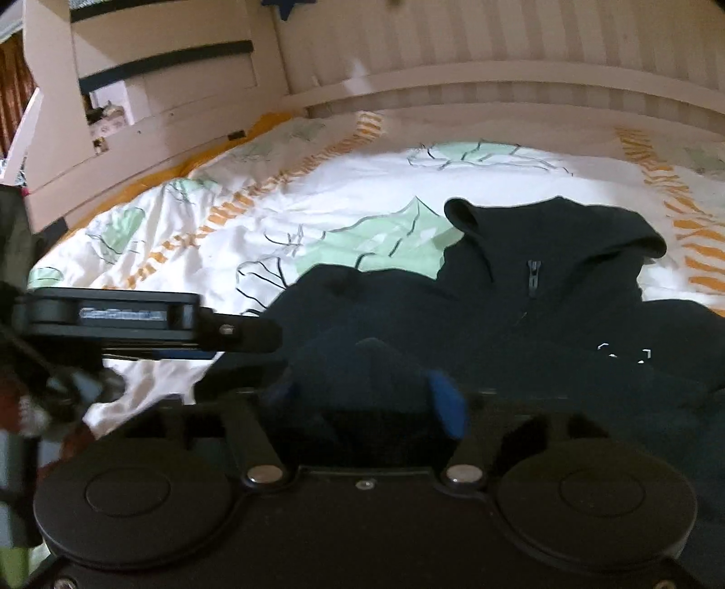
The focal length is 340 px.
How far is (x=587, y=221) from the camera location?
0.956ft

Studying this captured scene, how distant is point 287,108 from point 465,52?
739 mm

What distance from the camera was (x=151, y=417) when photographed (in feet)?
0.242

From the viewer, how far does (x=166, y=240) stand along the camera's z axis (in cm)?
58.3

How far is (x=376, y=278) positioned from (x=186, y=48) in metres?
1.141

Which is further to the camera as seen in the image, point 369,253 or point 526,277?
point 369,253

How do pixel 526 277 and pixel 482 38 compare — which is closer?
pixel 526 277

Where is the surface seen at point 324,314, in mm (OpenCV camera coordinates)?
(-33, 12, 266)

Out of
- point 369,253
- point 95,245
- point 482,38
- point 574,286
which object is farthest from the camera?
point 482,38

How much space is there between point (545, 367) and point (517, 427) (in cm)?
13.5

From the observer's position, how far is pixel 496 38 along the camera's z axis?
0.719m

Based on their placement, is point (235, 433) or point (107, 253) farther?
point (107, 253)

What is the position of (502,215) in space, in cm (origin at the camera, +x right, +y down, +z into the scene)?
(14.7, -9.1, 33.9)

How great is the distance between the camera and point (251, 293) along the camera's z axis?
347mm

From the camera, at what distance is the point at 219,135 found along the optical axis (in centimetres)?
100.2

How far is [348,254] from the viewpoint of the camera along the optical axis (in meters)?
0.380

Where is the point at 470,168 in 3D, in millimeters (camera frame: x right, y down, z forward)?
(185, -233, 551)

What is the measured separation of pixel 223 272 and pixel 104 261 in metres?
0.365

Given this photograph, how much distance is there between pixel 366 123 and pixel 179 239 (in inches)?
28.29

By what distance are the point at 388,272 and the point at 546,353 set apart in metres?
0.165

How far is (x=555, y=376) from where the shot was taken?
0.581 ft

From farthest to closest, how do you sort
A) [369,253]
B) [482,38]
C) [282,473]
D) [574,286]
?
[482,38] → [369,253] → [574,286] → [282,473]

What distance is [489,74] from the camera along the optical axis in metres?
0.775
